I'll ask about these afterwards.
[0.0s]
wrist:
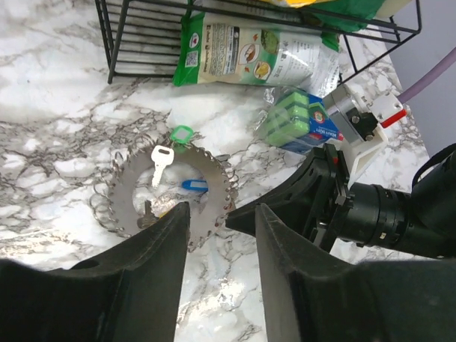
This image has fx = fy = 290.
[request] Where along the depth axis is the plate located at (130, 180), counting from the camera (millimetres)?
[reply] 351 mm
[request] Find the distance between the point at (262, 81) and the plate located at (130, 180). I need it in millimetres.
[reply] 222 mm
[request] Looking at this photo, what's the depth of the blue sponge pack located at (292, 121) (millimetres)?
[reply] 405 mm
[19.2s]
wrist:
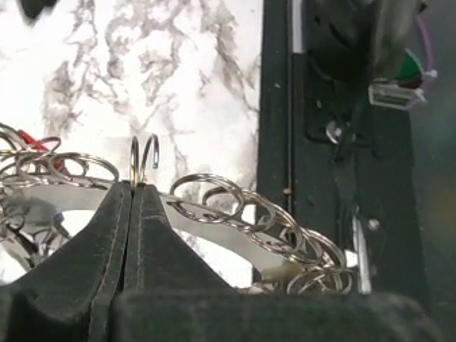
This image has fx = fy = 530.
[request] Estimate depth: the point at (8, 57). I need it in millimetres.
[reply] 518 mm
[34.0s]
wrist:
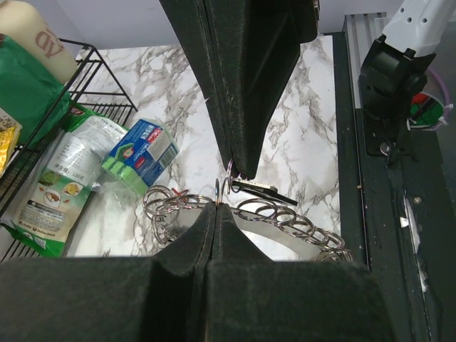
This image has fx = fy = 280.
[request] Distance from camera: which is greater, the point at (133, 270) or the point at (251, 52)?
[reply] the point at (251, 52)
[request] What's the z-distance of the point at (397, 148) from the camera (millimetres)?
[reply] 466 mm
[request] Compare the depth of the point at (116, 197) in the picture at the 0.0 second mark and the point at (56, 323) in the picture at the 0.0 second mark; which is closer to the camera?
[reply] the point at (56, 323) in the picture at the 0.0 second mark
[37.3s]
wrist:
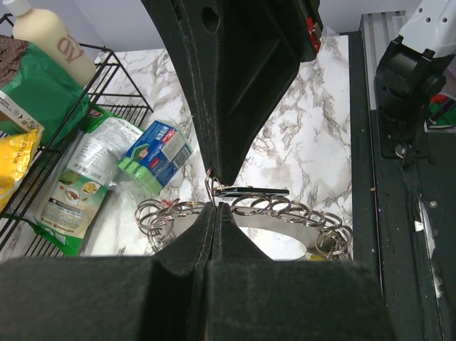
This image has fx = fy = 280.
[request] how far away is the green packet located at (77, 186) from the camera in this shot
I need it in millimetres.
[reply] 470 mm
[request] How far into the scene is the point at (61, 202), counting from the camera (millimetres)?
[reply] 460 mm
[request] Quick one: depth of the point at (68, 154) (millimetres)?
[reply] 476 mm
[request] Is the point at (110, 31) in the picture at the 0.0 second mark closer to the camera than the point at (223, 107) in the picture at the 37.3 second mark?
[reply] no
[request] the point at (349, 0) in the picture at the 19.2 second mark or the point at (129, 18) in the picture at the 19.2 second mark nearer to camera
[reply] the point at (349, 0) in the picture at the 19.2 second mark
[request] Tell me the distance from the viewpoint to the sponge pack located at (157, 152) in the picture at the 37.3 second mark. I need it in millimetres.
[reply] 492 mm
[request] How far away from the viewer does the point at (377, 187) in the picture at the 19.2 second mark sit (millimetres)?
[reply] 548 mm
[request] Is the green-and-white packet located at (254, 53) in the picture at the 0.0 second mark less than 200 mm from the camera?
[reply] no
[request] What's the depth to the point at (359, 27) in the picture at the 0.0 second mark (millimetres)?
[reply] 397 mm
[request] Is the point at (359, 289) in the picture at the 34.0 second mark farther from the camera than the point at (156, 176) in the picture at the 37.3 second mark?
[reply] no
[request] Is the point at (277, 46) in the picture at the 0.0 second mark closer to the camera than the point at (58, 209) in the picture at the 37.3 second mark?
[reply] yes
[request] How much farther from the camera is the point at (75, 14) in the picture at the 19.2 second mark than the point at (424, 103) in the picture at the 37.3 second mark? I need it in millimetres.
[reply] 118 mm
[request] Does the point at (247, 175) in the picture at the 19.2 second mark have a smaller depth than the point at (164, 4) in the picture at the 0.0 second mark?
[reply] no
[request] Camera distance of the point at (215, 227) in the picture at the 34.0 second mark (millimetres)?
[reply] 107 mm
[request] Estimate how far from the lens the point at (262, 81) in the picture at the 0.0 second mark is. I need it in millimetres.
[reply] 414 mm
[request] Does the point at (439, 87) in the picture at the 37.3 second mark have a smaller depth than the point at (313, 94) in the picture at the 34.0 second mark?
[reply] yes
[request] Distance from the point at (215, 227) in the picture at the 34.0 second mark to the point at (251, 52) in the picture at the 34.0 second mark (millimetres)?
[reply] 76 mm
